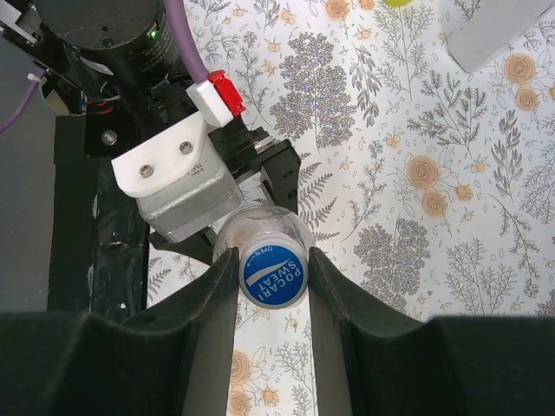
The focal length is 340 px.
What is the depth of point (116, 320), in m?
0.415
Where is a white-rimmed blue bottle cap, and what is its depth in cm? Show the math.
Location: (274, 262)
Endpoints: (273, 232), (273, 308)
Apparent size = 308 − 232 = 76 px
Physical size ≈ 3.0 cm
Depth = focal length × physical size / apparent size = 340 × 3.0 / 76 = 13.4 cm
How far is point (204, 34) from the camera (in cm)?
44.3
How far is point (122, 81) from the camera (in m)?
0.185
